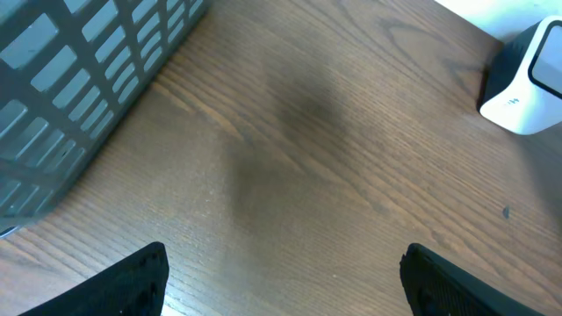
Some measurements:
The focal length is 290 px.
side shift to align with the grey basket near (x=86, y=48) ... Left by 11 cm
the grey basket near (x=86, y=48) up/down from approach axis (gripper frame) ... Up by 6 cm
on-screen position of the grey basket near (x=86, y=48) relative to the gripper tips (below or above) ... Above
